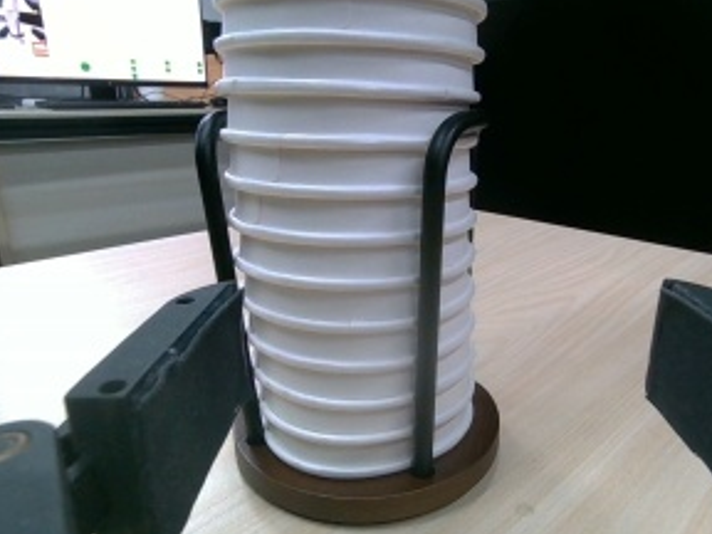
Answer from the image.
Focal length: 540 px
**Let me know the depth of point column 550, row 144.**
32.2 inches from the camera.

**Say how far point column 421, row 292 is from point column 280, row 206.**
1.9 inches or so.

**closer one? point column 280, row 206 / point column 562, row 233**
Point column 280, row 206 is closest.

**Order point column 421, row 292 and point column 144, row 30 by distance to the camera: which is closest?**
Should be point column 421, row 292.

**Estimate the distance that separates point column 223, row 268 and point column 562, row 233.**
~17.2 inches

